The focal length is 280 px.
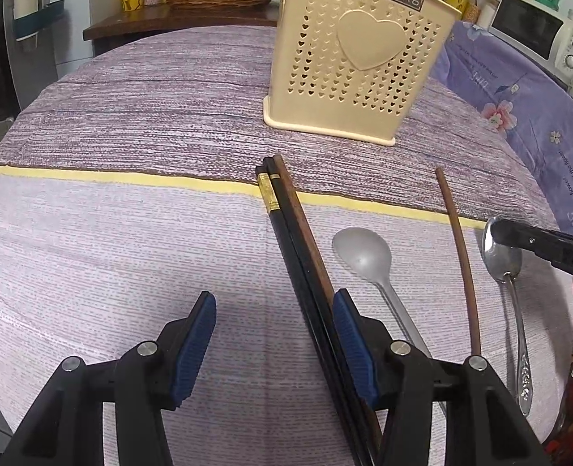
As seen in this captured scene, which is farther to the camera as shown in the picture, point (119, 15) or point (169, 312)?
point (119, 15)

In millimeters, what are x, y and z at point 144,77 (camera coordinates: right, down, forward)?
(-167, -185, 257)

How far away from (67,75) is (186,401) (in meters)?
0.43

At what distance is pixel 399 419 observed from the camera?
5.0cm

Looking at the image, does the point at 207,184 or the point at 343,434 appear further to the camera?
the point at 207,184

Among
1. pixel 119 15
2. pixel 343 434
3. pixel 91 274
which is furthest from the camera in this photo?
pixel 119 15

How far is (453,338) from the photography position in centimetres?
14.0

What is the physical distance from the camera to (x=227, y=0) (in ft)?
1.79

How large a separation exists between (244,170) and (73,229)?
125mm

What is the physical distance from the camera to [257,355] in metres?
0.12

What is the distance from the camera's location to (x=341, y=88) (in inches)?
7.89

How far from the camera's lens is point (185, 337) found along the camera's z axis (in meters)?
0.08

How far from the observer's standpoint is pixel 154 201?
159 millimetres

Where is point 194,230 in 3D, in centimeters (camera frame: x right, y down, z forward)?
(-5.3, -0.2, 15.3)

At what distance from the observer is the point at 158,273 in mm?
132

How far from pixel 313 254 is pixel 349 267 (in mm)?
23

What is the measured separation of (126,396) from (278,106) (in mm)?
223

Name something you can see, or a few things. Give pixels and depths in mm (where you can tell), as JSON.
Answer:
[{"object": "cream utensil holder", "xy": [357, 58], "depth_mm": 175}, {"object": "purple flowered cloth", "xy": [543, 113]}]
